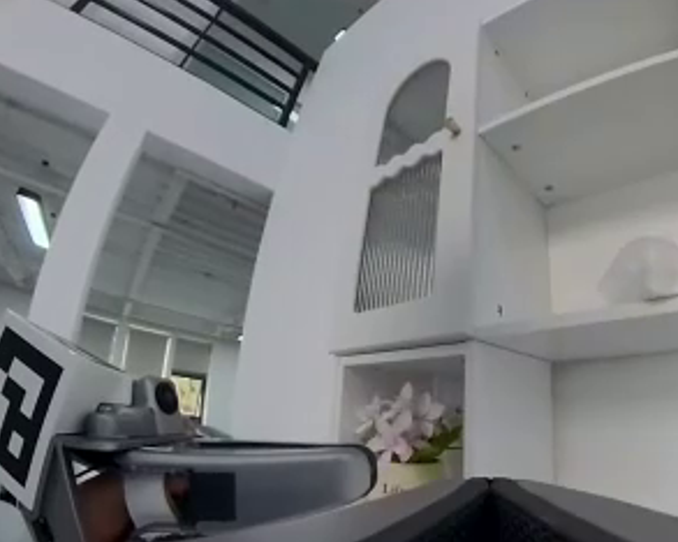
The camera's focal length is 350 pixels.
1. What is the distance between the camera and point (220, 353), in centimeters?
Approx. 710.6 centimeters
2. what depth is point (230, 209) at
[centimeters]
Approx. 287.5 centimeters
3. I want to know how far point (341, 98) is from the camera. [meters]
Approx. 1.922 meters
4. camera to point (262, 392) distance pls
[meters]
Approx. 1.508 meters
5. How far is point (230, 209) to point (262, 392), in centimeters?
Approx. 174.4 centimeters
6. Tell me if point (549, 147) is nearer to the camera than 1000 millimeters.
Yep
